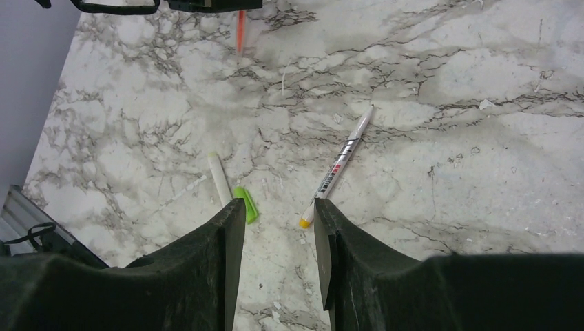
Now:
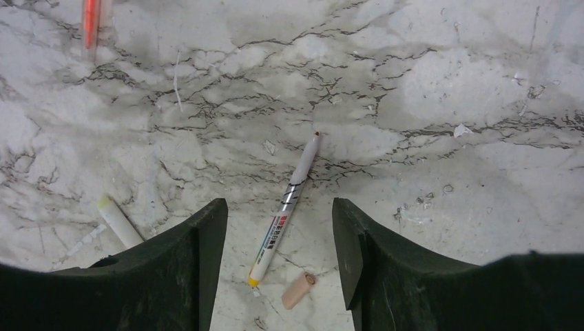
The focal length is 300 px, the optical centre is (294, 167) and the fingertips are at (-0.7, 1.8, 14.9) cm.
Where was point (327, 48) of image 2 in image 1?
[387, 52]
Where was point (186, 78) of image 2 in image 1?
[291, 74]
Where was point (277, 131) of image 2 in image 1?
[345, 106]
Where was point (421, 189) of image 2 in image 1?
[452, 151]
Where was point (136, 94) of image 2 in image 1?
[257, 85]
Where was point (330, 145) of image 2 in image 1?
[381, 116]
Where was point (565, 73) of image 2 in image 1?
[569, 60]
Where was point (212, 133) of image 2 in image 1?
[299, 108]
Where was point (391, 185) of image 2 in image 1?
[427, 147]
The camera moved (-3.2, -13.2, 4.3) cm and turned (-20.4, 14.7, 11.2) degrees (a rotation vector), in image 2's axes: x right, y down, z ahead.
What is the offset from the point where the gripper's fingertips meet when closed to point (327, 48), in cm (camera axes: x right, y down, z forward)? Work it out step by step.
Match in image 1: (387, 52)
Lens distortion: small
Corrected for the turn = (387, 52) rotated by (20.4, -14.7, -11.2) degrees = (279, -101)
Shift in y = -101 - 48 = -149 px
Pixels from centre = -101 - 167 = -268 px
Depth = (focal length * move down - pixels from centre * move ahead) / shift = (300 * (-13.2) - (-268) * 4.3) / (-149) = (-3960 - (-1152.4)) / (-149) = -2807.6 / (-149) = 18.8 cm
Right of the camera = (x - centre x) * depth / focal length = (327 - 294) * 18.8 / 300 = 2.1 cm
Down from the camera = (y - centre y) * depth / focal length = (48 - 167) * 18.8 / 300 = -7.5 cm
From the fingertips = (right, down, depth) - fingertips = (2.1, -7.5, 18.8) - (-0.7, 1.8, 14.9) = (2.8, -9.3, 3.9) cm
Between the fingers? no
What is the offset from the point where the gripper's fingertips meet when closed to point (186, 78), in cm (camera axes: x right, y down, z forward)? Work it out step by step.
Match in image 1: (291, 74)
Lens distortion: small
Corrected for the turn = (291, 74) rotated by (20.4, -14.7, -11.2) degrees = (167, -61)
Shift in y = -61 - 78 = -139 px
Pixels from centre = -61 - 167 = -228 px
Depth = (focal length * move down - pixels from centre * move ahead) / shift = (300 * (-13.2) - (-228) * 4.3) / (-139) = (-3960 - (-980.4)) / (-139) = -2979.6 / (-139) = 21.4 cm
Right of the camera = (x - centre x) * depth / focal length = (186 - 294) * 21.4 / 300 = -7.7 cm
Down from the camera = (y - centre y) * depth / focal length = (78 - 167) * 21.4 / 300 = -6.3 cm
From the fingertips = (right, down, depth) - fingertips = (-7.7, -6.3, 21.4) - (-0.7, 1.8, 14.9) = (-7.0, -8.1, 6.5) cm
Between the fingers? no
